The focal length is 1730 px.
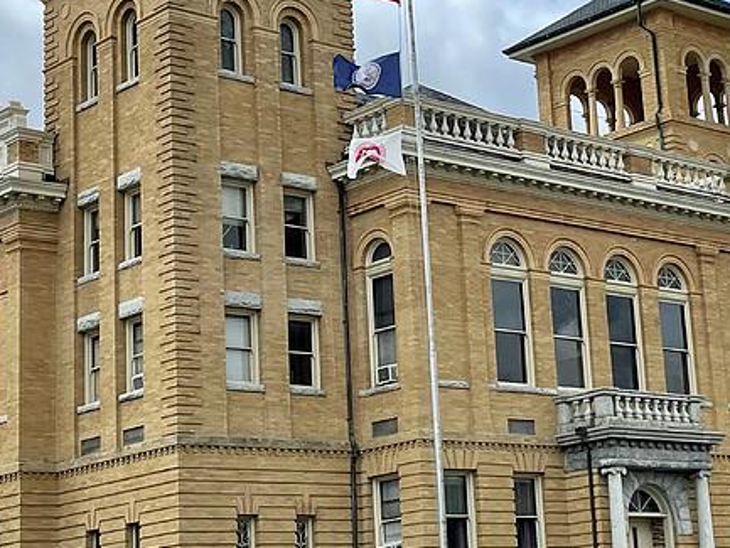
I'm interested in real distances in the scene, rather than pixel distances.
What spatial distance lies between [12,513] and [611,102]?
2577 centimetres

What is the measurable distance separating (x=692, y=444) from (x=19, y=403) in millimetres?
16812

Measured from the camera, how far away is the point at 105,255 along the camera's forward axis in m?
43.1

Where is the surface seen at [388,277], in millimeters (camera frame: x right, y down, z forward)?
(587, 81, 43127)

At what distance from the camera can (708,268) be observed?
4900 cm

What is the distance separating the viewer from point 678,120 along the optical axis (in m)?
54.6

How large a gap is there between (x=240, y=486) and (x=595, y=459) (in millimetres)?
9005

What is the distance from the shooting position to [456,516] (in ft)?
138

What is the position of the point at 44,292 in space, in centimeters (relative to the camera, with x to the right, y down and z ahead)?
(-800, 44, 4431)

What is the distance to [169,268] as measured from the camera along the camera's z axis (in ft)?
134

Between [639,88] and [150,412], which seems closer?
[150,412]

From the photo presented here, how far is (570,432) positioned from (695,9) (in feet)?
61.3

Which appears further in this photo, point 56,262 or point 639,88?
point 639,88

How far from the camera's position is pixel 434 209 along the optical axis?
42.8 metres

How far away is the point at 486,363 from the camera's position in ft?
142

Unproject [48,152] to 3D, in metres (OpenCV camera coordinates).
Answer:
(-8.19, -3.16, 45.57)

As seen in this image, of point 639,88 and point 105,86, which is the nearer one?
point 105,86

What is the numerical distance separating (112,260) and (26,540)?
6.96 m

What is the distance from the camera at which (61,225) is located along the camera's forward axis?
44.7 meters

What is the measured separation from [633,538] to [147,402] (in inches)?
515

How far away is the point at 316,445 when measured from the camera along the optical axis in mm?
42207
